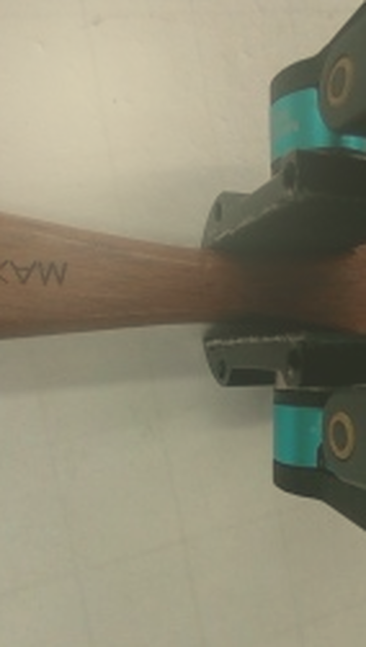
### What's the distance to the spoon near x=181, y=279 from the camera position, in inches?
3.1

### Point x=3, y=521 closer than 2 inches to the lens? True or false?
false

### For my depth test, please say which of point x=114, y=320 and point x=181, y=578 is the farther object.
point x=181, y=578

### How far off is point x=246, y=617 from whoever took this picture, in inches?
4.1

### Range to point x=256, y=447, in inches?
4.2

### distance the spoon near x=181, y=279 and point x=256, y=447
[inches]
1.7

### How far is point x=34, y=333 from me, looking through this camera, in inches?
3.0

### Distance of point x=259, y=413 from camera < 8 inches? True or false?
true

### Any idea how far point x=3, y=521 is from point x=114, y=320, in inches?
1.7

